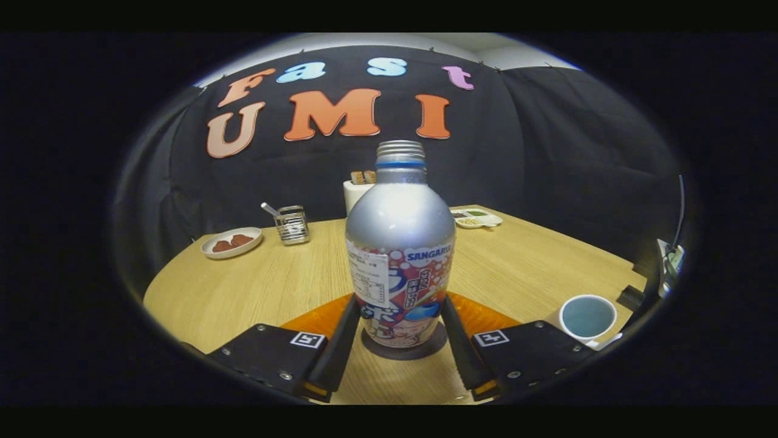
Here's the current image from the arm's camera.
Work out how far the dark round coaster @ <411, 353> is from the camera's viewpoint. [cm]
I'd say 15.3cm.
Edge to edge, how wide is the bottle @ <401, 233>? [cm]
Just about 5.8cm.
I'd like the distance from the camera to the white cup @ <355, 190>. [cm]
Somewhere near 42.7cm.
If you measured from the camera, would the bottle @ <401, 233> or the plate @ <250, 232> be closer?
The bottle is closer to the camera.
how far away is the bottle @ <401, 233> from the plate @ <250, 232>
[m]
~0.594m
